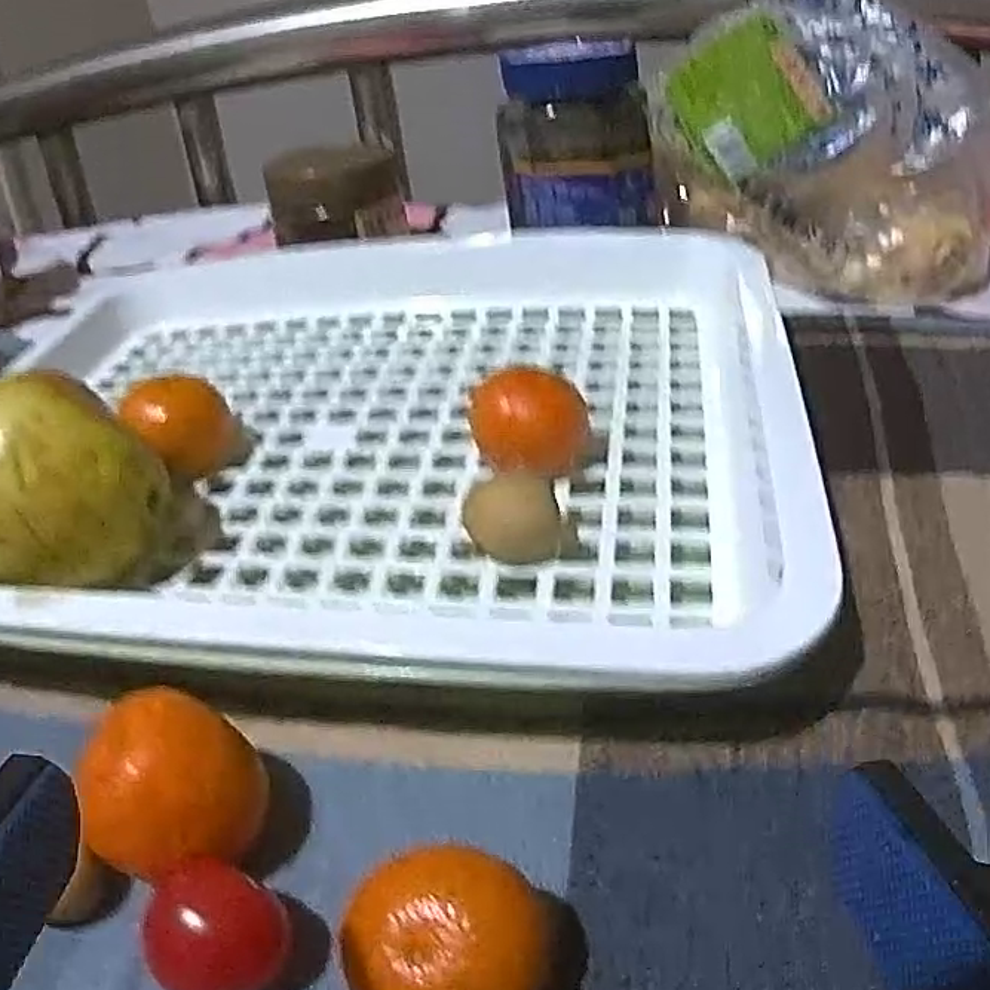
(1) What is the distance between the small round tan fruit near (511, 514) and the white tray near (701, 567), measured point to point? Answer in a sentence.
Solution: The direct distance between the small round tan fruit near (511, 514) and the white tray near (701, 567) works out to 54 mm.
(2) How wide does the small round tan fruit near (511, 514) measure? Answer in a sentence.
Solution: Measured across, the small round tan fruit near (511, 514) comes to 28 mm.
